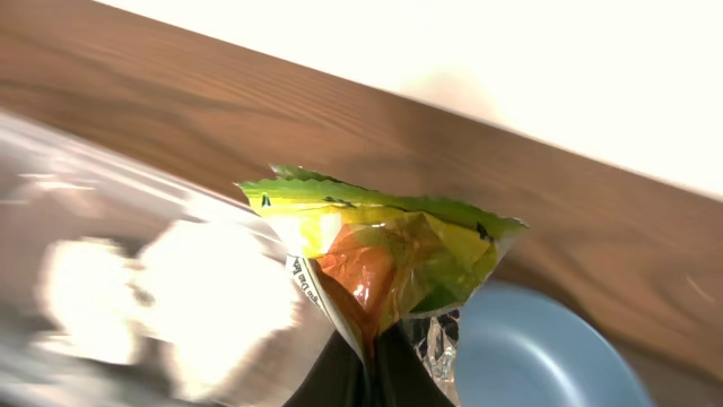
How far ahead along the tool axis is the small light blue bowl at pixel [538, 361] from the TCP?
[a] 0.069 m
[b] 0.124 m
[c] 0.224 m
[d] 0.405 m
[b] 0.124 m
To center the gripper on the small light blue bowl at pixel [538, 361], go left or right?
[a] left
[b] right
[b] right
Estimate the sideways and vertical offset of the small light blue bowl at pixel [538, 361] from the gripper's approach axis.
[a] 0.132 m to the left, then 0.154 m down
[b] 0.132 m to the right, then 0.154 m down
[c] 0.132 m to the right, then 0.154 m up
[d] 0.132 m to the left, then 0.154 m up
[b] 0.132 m to the right, then 0.154 m down
